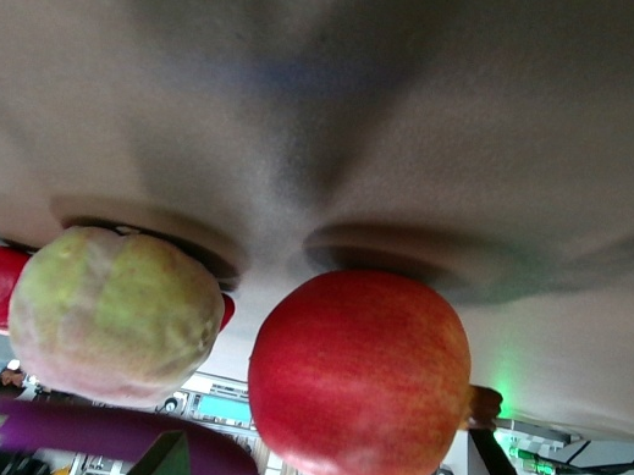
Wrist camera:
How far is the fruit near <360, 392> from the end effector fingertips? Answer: ~3.4 cm
